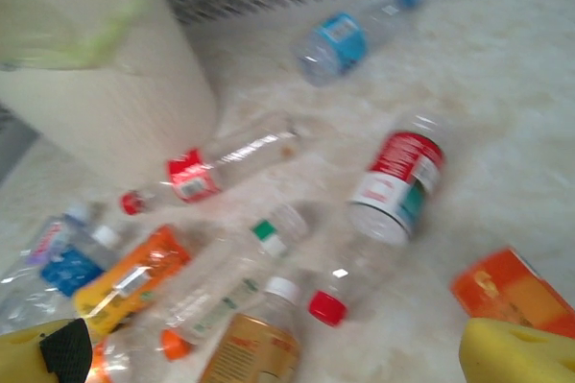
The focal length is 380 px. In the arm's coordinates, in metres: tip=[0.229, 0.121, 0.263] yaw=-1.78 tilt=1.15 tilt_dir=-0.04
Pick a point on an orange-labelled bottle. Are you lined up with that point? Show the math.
Orange-labelled bottle: pixel (511, 295)
Where the gripper would land if it went straight down: below the image
Offset right in the image ≈ 0.099 m
Offset up in the image ≈ 0.073 m
Image right, in the arm's axes = (cos(yaw), sin(yaw)) = (cos(-1.78), sin(-1.78)) = (-0.208, -0.978)
Image up, in the arm's axes = (-sin(yaw), cos(yaw)) = (0.978, -0.208)
Move = offset right * image right + offset up * image up = 0.099 * (-0.208, -0.978) + 0.073 * (0.978, -0.208) = (0.051, -0.112) m
New position = tip + move = (0.229, 0.121) + (0.051, -0.112) = (0.280, 0.009) m
Length of the move = sqrt(0.051^2 + (-0.112)^2) = 0.123 m
Lined up (within 0.02 m)? 0.123 >= 0.02, so no
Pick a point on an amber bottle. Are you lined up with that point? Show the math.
Amber bottle: pixel (249, 364)
Where the gripper would land if it went straight down: below the image
Offset right in the image ≈ -0.091 m
Offset up in the image ≈ 0.046 m
Image right, in the arm's axes = (cos(yaw), sin(yaw)) = (cos(-1.78), sin(-1.78)) = (-0.208, -0.978)
Image up, in the arm's axes = (-sin(yaw), cos(yaw)) = (0.978, -0.208)
Move = offset right * image right + offset up * image up = -0.091 * (-0.208, -0.978) + 0.046 * (0.978, -0.208) = (0.064, 0.079) m
New position = tip + move = (0.229, 0.121) + (0.064, 0.079) = (0.293, 0.200) m
Length of the move = sqrt(0.064^2 + 0.079^2) = 0.102 m
Lined up (within 0.02 m)? 0.102 >= 0.02, so no
